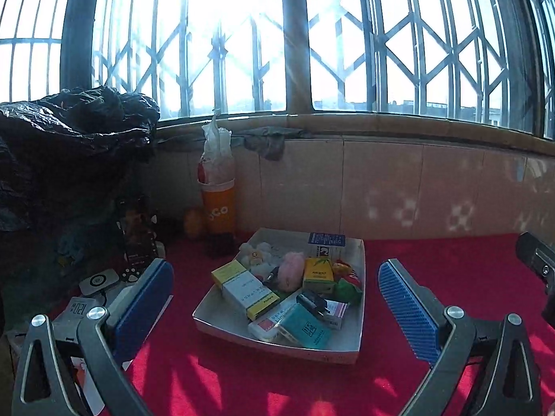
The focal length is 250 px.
Question: Please determine how far apart the red cloth at (x=188, y=374) and the pink plush at (x=290, y=271) are. [m]
Answer: 0.239 m

Question: Which is nearer to us in this shot, the pink plush or the orange cup?
Answer: the pink plush

Question: camera to the red cloth distance pls
[m]
Answer: 0.259 m

Question: In this image, is the pink plush narrower than 0.08 m? Yes or no?
Answer: yes

Question: With the gripper opened to 0.03 m, will the orange cup fit between the fingers? Yes or no?
Answer: no

